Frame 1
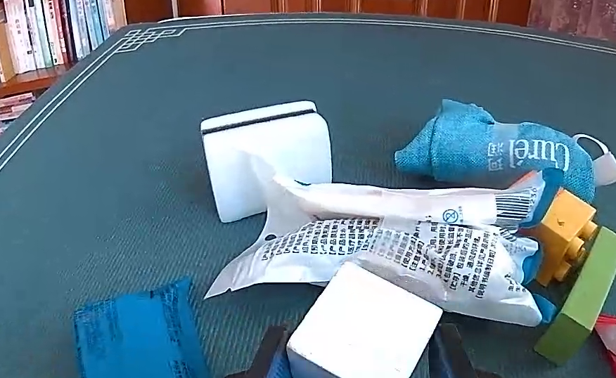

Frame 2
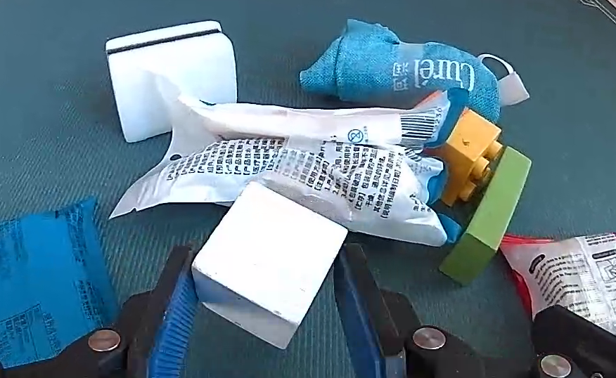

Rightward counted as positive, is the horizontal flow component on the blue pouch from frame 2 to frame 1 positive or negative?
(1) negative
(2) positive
2
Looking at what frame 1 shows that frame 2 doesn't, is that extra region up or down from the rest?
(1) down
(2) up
2
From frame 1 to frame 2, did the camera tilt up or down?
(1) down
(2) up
1
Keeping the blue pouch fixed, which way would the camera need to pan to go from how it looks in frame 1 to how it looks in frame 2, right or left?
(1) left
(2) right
2
